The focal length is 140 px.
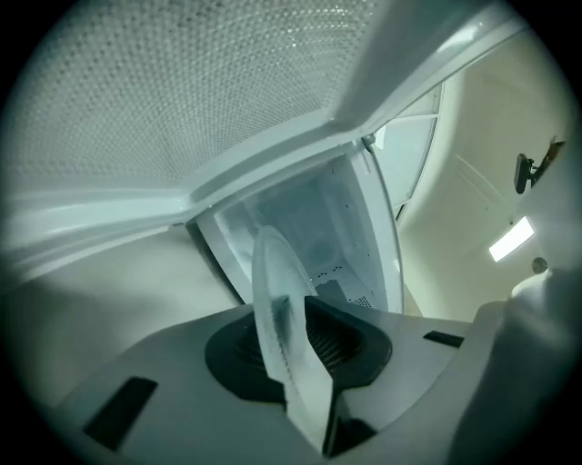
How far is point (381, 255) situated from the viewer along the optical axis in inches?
6.72

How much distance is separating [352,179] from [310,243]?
11.51 inches

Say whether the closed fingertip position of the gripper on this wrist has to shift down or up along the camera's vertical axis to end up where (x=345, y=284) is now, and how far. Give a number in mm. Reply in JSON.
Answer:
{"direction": "down", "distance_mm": 91}

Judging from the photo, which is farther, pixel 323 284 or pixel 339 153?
pixel 323 284

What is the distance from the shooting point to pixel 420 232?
83.37 inches

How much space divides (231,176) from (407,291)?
9.012 feet

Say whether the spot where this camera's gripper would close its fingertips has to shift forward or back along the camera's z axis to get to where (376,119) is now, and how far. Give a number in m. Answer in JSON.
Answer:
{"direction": "back", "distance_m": 0.024}

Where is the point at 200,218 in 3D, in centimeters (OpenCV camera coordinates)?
(-11.7, -1.6, 15.4)

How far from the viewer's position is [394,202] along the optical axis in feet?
4.74

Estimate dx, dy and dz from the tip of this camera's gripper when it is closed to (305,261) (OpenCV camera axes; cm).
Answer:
(3.2, 4.7, 33.4)

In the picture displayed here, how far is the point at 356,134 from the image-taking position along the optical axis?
0.360 feet

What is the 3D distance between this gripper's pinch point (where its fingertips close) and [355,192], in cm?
14.1

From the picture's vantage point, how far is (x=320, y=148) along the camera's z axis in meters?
0.12

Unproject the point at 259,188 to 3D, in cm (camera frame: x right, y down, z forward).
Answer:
(-3.7, -4.8, 14.8)

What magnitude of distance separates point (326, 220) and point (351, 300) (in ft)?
0.77

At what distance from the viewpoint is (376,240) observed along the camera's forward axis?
0.543ft

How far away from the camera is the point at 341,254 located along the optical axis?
0.44 m

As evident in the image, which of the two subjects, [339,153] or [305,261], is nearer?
[339,153]

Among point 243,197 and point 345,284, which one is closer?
point 243,197

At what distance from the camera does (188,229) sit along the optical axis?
160 mm

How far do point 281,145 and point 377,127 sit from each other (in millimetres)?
97

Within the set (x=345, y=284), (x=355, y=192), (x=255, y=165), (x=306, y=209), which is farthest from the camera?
(x=306, y=209)

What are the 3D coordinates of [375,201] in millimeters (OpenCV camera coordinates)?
(100, -36, 150)

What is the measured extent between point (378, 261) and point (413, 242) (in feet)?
9.37

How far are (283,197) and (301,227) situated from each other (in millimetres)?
106

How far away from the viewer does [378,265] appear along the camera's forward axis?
184 millimetres

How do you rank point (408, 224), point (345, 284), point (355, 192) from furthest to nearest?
point (408, 224) > point (345, 284) > point (355, 192)
